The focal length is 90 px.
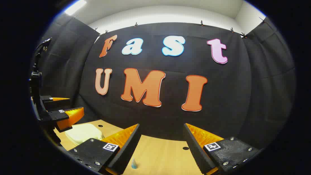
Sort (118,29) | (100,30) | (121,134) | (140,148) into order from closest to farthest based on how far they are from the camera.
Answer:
(121,134), (140,148), (118,29), (100,30)

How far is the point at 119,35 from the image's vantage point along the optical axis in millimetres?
877

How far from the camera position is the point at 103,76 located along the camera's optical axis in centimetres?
81.4

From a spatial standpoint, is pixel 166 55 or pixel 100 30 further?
pixel 100 30

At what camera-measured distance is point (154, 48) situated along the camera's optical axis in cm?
71.0

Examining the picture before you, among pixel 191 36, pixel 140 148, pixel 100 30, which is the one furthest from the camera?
pixel 100 30

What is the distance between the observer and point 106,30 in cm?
101.0

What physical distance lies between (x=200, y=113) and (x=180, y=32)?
80.3cm

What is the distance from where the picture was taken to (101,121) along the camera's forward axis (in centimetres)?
86.3

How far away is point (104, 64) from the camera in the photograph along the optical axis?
0.84m

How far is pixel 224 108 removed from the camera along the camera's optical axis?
528mm

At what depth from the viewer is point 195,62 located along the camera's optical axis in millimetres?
607

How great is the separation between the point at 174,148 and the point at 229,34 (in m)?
1.31

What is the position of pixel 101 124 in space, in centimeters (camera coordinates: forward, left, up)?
(78.3, 60.0, -46.0)

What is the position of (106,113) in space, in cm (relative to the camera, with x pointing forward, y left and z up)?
(80.0, 51.3, -30.2)

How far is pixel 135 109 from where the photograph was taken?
0.71m

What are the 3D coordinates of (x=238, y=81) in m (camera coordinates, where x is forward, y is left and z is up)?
(0.500, -0.667, 0.047)

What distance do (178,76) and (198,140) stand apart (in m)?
0.58

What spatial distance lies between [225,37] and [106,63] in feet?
4.11

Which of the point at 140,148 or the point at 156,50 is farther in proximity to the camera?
the point at 156,50

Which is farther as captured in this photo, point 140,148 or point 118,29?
point 118,29

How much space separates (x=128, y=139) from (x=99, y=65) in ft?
3.40

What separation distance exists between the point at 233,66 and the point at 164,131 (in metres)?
0.85
